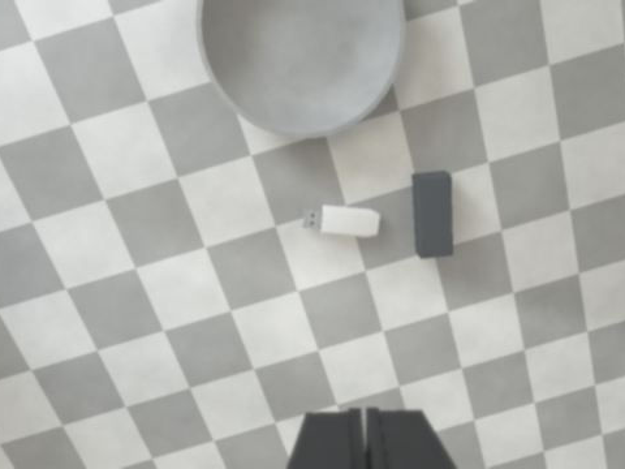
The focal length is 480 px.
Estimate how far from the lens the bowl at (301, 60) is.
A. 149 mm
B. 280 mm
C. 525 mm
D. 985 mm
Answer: B
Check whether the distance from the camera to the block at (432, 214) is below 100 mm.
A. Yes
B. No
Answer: B
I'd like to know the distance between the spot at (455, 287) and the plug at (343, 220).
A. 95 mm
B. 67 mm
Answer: A
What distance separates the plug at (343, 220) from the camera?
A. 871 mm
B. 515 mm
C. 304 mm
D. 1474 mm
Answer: C
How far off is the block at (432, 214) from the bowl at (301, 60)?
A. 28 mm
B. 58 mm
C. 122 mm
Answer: C
